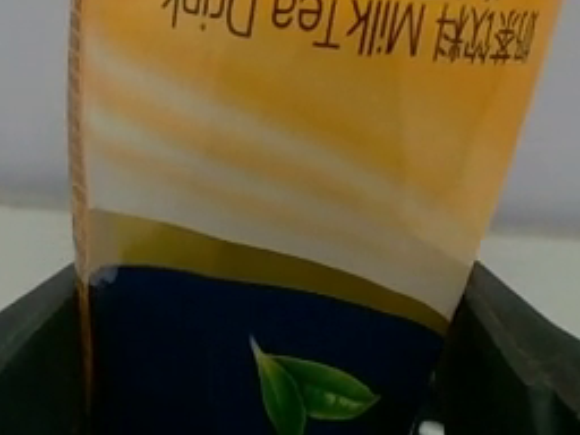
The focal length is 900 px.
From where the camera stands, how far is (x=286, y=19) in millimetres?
100

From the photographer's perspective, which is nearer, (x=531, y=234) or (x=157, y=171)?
(x=157, y=171)

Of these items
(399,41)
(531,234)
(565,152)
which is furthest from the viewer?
(531,234)

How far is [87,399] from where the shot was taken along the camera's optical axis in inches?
5.00

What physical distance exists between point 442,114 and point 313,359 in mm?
35

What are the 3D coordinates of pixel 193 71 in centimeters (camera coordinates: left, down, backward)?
(1.1, -1.7, -10.4)

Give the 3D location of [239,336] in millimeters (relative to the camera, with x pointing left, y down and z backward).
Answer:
(6, 15, -115)

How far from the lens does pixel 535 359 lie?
0.315ft

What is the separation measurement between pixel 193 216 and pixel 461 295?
3.8 cm

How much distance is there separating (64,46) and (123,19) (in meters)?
0.423

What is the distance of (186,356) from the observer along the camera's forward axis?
117mm

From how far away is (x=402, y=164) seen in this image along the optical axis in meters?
0.109

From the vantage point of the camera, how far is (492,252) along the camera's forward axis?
0.532 m

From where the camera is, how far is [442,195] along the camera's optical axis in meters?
0.114

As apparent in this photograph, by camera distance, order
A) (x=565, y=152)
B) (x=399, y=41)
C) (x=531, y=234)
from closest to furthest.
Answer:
1. (x=399, y=41)
2. (x=565, y=152)
3. (x=531, y=234)

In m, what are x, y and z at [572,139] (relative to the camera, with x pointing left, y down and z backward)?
(-0.154, -0.043, -0.483)

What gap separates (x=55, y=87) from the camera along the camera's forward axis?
0.536 m

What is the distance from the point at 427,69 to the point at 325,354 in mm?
39

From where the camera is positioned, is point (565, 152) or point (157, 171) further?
point (565, 152)

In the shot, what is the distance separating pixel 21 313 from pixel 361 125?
0.050 m

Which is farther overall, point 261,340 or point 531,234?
point 531,234

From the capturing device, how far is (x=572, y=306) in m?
0.501
